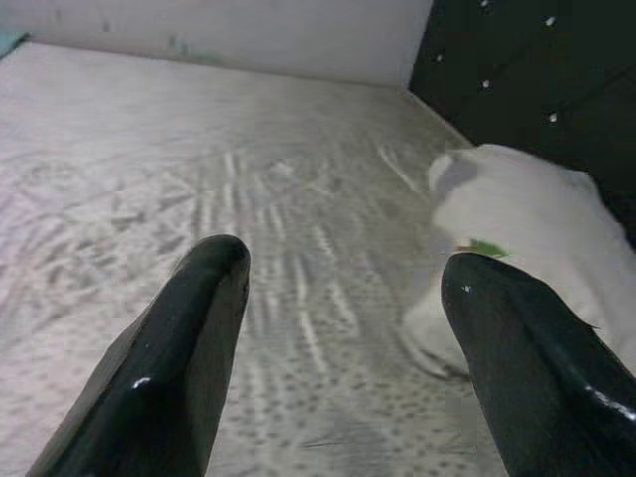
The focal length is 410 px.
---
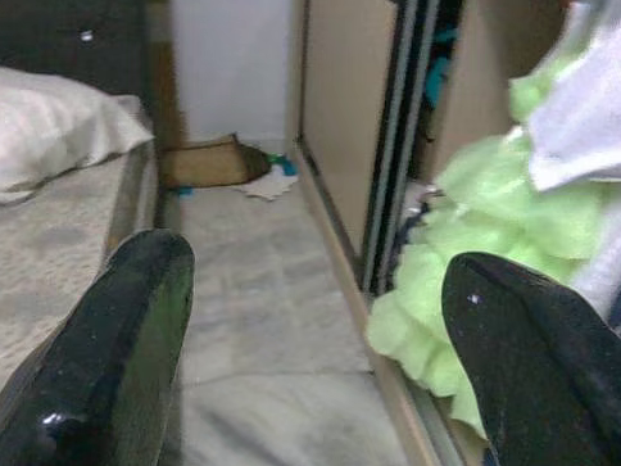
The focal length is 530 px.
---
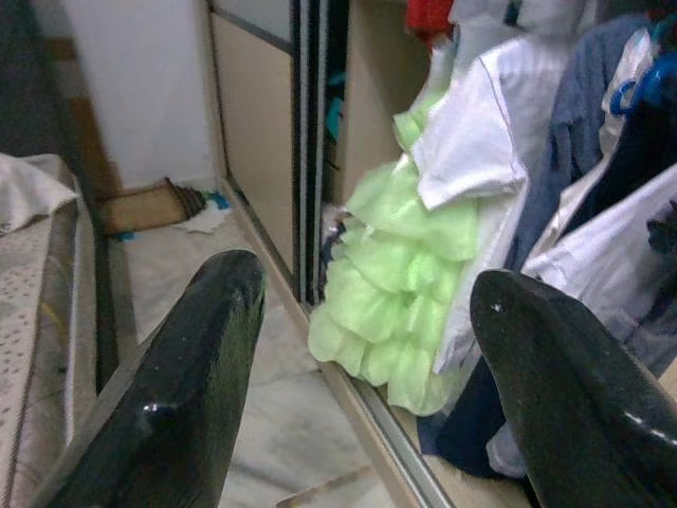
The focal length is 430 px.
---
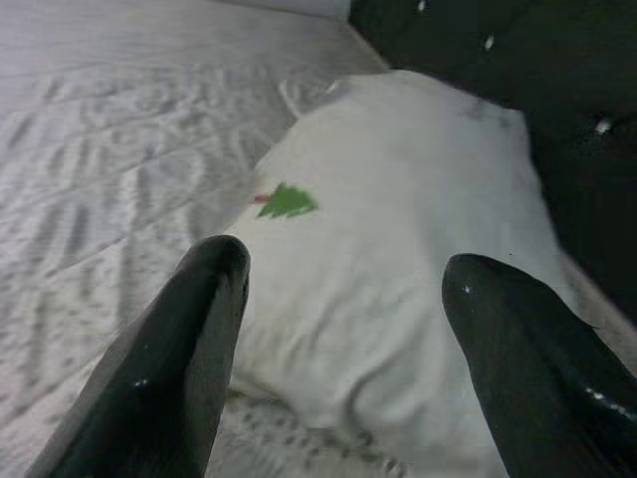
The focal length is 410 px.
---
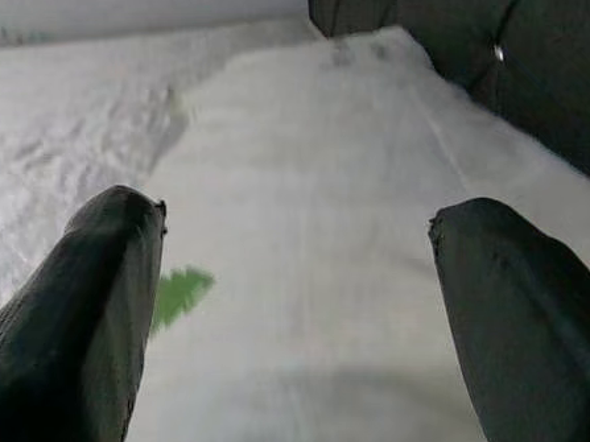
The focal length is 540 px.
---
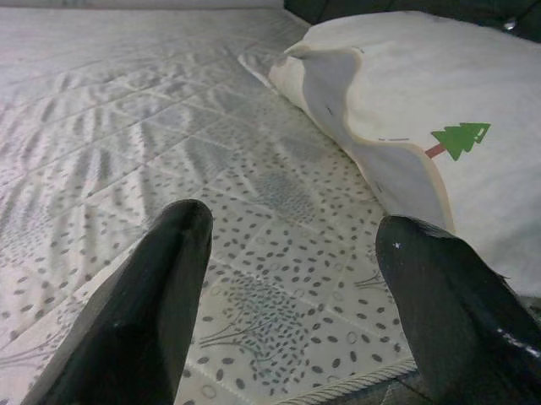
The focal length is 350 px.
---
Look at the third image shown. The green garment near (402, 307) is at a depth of 67.9 cm.
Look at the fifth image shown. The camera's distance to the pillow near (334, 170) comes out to 32.0 cm.
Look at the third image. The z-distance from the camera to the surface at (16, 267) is 72.5 cm.
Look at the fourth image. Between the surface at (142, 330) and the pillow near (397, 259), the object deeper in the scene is the pillow near (397, 259).
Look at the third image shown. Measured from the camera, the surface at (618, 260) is 41.8 cm away.
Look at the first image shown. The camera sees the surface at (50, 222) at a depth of 56.9 cm.
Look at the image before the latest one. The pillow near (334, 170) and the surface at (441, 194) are 6.4 cm apart.
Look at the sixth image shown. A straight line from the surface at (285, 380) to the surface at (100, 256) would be 20.8 cm long.
